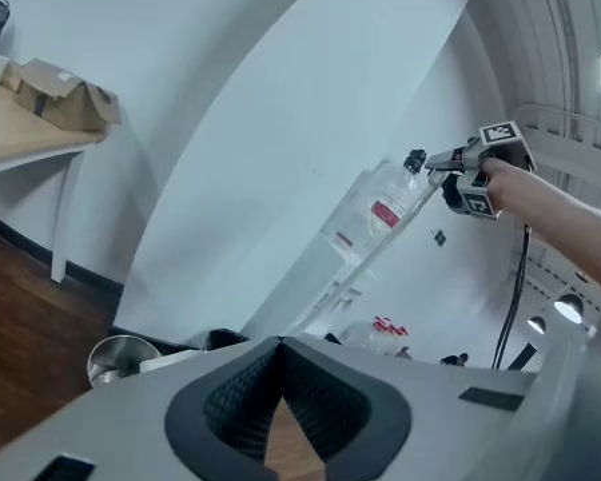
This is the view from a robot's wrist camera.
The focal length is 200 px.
Question: Please determine how far apart point column 299, row 78 and point column 279, row 305 are. Measure in inches.
Answer: 37.6 in

Question: Please compute the straight-line distance between point column 441, row 161 and point column 135, row 175. Measure in inches.
Answer: 37.7 in

Question: Check which of point column 279, row 305 and point column 442, row 306 is farther from the camera.
Answer: Point column 442, row 306

Question: what is distance between point column 442, row 306 and point column 351, row 110
Measure in inches.
Answer: 117.3 in

Question: Depth check: which is nearer the camera, point column 299, row 78 or point column 135, row 175?
Answer: Point column 299, row 78

Question: Which one is less deep in the scene, point column 383, row 338 or point column 351, row 110?
Answer: Point column 351, row 110

